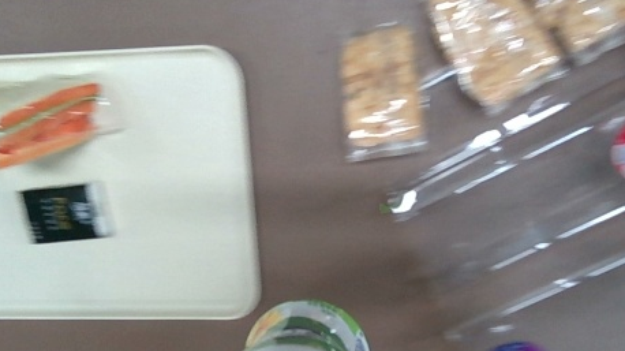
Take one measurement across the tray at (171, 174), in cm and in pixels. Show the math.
True size ≈ 27.1 cm
Edge pixels: (64, 53), (75, 318)
Apparent size = sqrt((75 - 64)^2 + (318 - 53)^2) = 265 px
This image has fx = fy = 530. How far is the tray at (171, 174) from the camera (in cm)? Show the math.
Distance from the camera = focal length * true size / apparent size = 530 * 27.1 / 265 = 54.2 cm
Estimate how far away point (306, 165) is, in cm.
50.1
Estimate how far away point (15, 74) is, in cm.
49.1
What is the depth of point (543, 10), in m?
0.414
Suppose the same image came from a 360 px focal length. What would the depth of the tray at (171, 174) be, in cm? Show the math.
Distance from the camera = focal length * true size / apparent size = 360 * 27.1 / 265 = 36.8 cm
